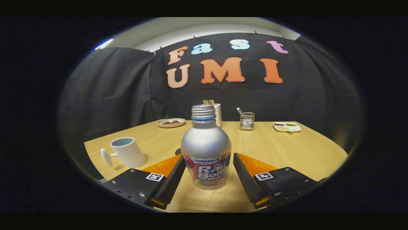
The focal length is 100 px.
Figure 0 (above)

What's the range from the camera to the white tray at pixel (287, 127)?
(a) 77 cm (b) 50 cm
b
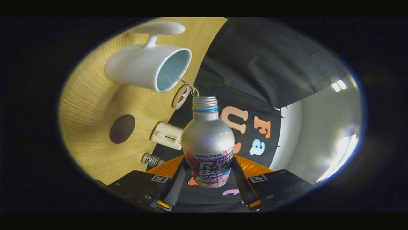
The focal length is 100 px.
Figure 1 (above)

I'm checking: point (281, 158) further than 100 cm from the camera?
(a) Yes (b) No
a
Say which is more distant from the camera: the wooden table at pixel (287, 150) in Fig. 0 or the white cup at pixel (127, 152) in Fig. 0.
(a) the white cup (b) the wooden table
b
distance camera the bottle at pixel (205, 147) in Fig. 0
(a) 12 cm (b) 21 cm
a
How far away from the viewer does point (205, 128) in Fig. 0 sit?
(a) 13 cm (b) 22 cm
a
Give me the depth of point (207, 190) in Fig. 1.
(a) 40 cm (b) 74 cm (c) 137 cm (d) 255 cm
b
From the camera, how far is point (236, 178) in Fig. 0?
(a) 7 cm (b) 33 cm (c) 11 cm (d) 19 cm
d
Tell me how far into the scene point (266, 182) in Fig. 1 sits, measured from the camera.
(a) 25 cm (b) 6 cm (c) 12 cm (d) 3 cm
b
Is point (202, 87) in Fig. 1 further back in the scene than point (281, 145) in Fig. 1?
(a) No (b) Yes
a
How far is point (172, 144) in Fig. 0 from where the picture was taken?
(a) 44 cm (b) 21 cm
a
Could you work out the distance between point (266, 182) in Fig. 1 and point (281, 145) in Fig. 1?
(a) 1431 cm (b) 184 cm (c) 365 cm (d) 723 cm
b
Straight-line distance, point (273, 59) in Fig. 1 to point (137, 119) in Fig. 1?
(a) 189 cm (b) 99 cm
b
